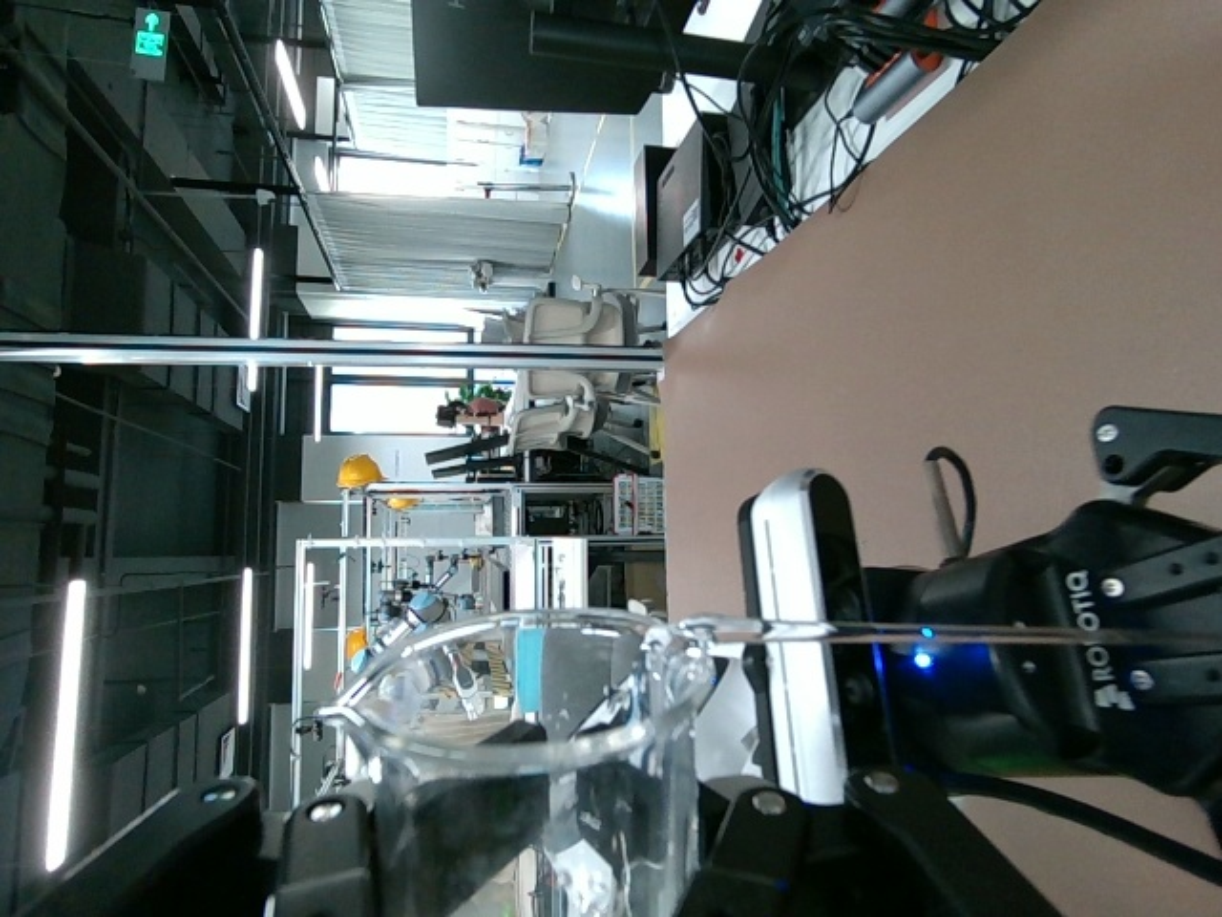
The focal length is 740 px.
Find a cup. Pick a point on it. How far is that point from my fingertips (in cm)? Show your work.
Where the fingertips would meet: at (566, 730), depth: about 16.4 cm
Cup: at (579, 820), depth: about 10.2 cm
Ahead = object depth - fingertip depth = 10.2 - 16.4 = -6.2 cm
Right of the fingertips: about 0.6 cm
Down from the fingertips: about -1.0 cm
Straight-line distance = sqrt(ahead^2 + right^2 + down^2) = sqrt((-6.2)^2 + 0.6^2 + (-1.0)^2) = 6.3 cm
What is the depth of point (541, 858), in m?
0.102
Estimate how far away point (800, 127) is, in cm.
87.3
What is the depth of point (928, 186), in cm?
62.9
